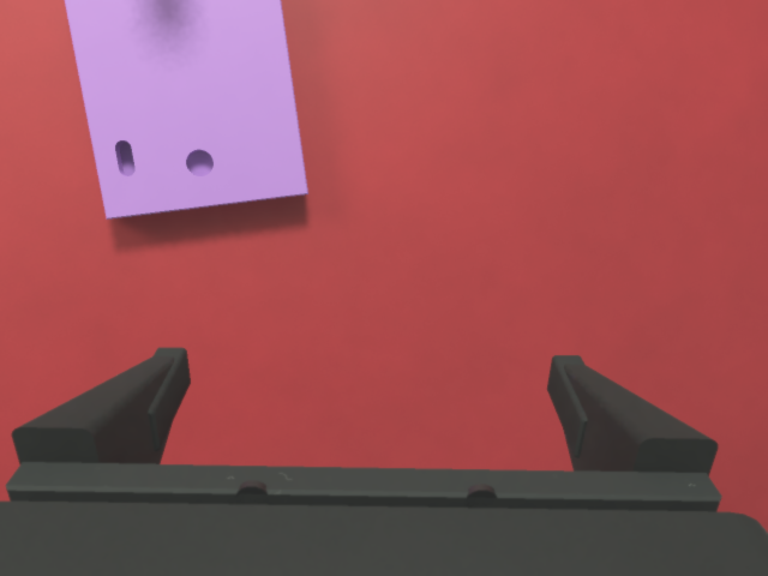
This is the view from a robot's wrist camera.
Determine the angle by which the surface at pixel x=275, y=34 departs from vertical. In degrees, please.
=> 90
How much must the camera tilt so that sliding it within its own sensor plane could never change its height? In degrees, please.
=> 14
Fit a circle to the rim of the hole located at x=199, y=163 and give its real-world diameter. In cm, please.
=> 1
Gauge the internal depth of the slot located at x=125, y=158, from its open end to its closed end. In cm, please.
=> 1
